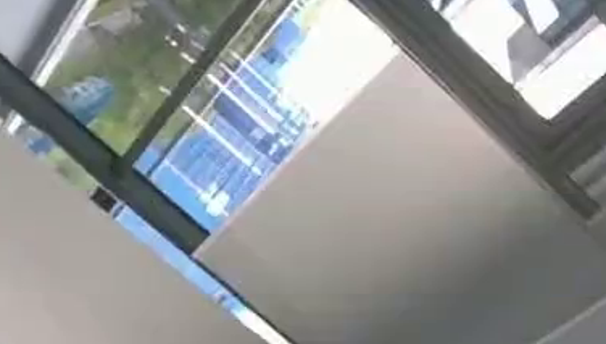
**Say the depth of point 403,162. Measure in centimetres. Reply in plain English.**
In camera coordinates, point 403,162 has a depth of 274.8 centimetres.

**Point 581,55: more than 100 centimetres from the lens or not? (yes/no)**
yes

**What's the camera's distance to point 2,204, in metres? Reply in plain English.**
Point 2,204 appears at a camera distance of 3.064 metres.

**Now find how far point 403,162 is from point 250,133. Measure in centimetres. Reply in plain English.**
The estimated distance from point 403,162 to point 250,133 is 66.9 centimetres.

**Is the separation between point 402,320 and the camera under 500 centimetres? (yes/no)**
yes

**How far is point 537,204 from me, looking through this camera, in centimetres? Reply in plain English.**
The estimated depth of point 537,204 from the camera is 273.5 centimetres.

